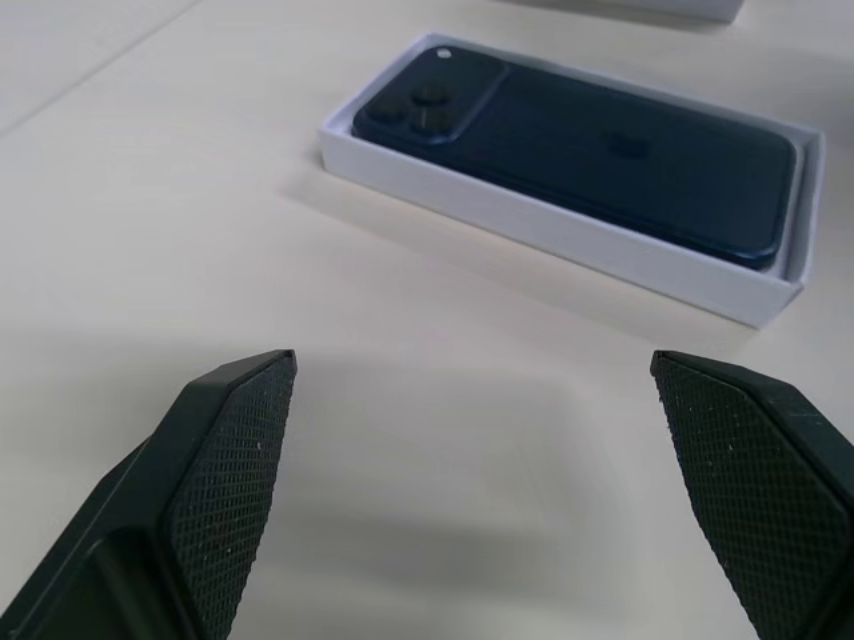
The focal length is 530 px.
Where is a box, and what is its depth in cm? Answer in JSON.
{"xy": [749, 296], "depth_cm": 15.5}
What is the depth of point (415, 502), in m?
0.118
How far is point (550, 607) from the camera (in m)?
0.103
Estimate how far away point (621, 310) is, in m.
0.162
